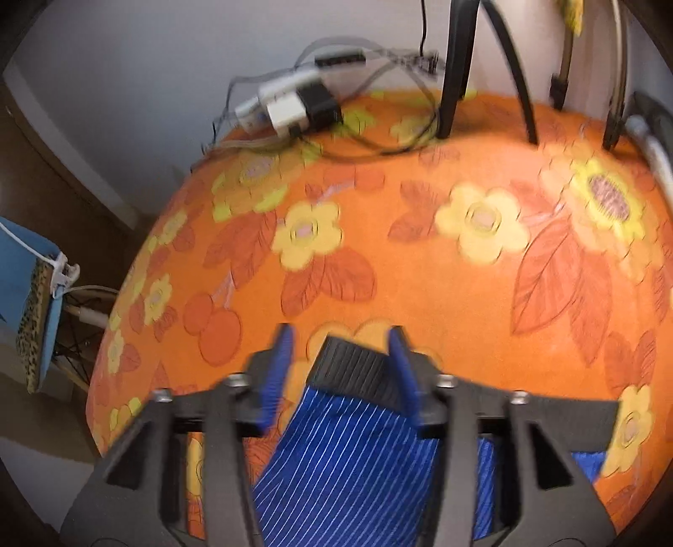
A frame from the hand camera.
- farther one between the tripod near (458, 75) and the dark elastic waistband near (357, 370): tripod
- pixel (483, 116) distance from viewpoint (centimetres): 23.1
- farthest of pixel (363, 288) and pixel (264, 274): pixel (264, 274)
- lens-to-pixel (245, 127) distance (centimetres): 34.5
- far object pixel (143, 258) vs pixel (313, 295): pixel (143, 258)
- pixel (173, 326) range from camera (centimetres): 22.3
